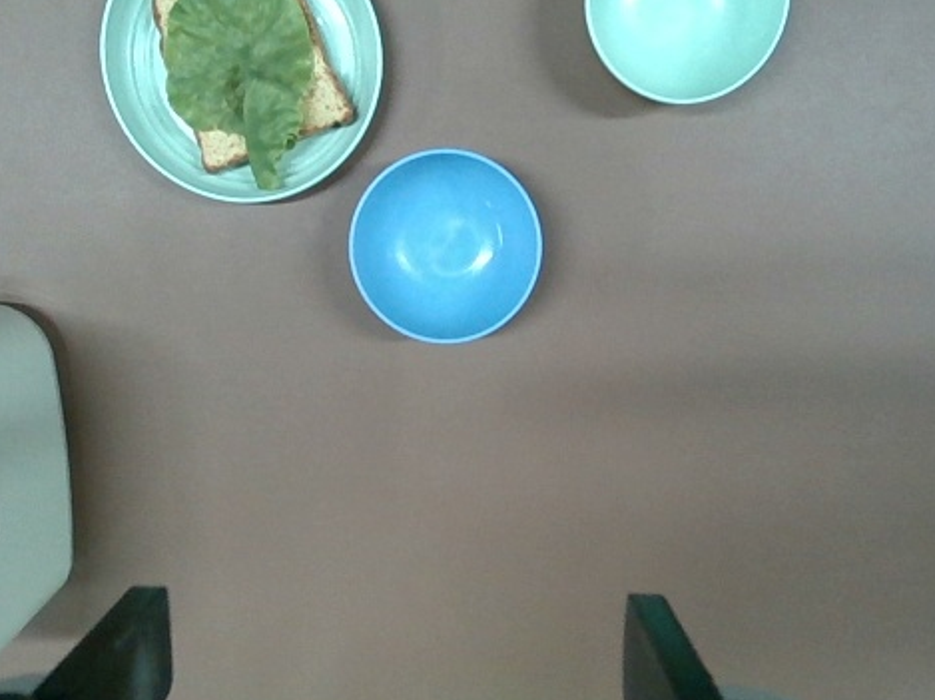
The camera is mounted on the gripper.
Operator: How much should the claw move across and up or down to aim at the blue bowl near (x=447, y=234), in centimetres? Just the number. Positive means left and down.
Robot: (-1.0, -10.7)
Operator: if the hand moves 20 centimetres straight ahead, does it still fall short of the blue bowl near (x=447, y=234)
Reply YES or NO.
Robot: YES
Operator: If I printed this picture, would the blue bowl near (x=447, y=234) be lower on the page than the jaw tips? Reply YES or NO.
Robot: NO
